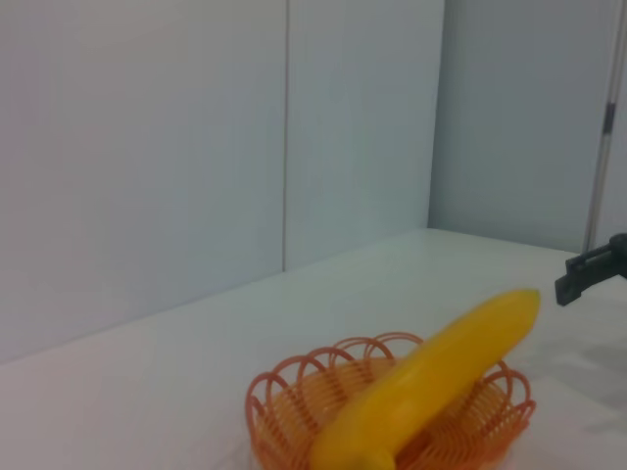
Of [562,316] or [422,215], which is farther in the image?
[422,215]

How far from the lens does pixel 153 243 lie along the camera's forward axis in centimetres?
53.4

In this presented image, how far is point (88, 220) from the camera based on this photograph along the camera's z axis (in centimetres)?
47.7

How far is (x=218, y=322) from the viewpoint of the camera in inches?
21.18

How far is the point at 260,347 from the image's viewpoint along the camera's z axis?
49.0cm

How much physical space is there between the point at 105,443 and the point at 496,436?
0.22 m

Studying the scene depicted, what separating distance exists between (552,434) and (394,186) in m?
0.52

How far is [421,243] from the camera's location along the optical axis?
863 mm

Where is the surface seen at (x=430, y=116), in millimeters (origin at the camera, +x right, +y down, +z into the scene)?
(185, -183, 898)

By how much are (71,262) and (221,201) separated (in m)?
0.16

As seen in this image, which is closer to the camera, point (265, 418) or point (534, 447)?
point (265, 418)

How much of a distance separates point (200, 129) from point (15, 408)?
278 mm

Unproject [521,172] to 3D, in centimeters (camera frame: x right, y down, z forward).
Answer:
(31.0, -9.4, 86.8)

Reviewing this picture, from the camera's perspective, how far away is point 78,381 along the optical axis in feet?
1.39

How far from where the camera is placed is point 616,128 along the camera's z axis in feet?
2.56

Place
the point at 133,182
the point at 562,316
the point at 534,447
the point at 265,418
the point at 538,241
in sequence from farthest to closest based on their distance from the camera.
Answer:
the point at 538,241 > the point at 562,316 > the point at 133,182 > the point at 534,447 > the point at 265,418

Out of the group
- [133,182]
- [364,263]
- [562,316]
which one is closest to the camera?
[133,182]

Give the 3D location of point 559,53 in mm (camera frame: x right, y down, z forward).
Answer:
(337, -246, 803)

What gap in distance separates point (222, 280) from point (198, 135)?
0.510 feet

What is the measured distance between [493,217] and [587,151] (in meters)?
0.16

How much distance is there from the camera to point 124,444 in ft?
1.15

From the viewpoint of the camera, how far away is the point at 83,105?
45.3 cm
